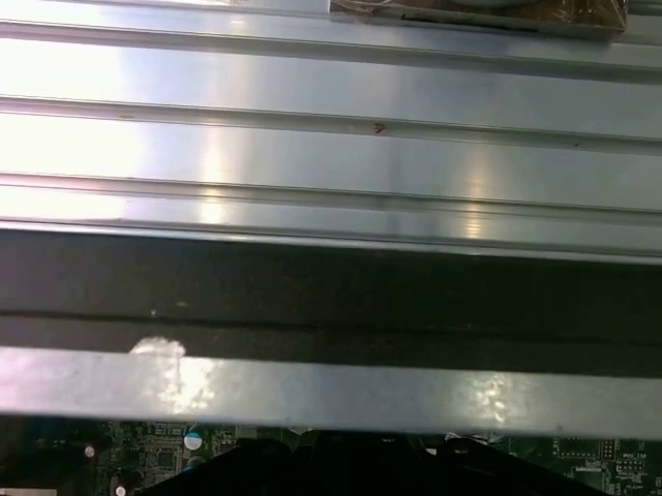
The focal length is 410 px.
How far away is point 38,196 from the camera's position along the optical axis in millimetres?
214

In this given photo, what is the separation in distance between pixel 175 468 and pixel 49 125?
188mm

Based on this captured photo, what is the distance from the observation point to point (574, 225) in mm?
228

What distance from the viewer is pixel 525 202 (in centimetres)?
22.7

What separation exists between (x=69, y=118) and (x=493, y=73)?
23.5 centimetres

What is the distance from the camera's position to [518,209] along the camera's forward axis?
0.229 meters

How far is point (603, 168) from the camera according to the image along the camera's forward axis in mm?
230

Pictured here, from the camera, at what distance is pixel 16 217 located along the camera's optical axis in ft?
0.707

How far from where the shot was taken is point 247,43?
225mm

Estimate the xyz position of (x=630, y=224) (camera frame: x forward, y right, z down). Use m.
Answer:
(0.229, 0.170, -0.016)

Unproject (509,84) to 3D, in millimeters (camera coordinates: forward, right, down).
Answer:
(229, 101, -95)

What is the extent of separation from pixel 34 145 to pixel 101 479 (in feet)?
0.568

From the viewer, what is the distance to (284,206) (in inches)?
8.78

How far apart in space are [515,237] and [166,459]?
0.211m

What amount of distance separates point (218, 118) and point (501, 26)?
0.543ft

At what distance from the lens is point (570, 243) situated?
227mm

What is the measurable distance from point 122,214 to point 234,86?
92mm

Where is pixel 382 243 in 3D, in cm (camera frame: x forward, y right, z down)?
(22.5, 2.8, -0.5)
